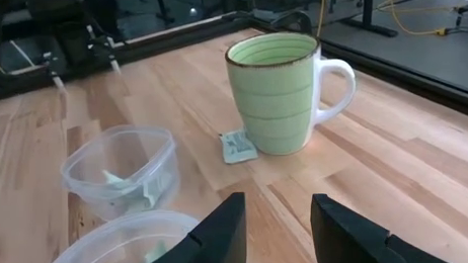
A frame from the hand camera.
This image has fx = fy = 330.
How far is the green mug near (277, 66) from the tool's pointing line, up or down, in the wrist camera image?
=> Up: 0.026 m
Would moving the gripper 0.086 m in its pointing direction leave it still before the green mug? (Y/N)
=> Y
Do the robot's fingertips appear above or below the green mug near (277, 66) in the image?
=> Below
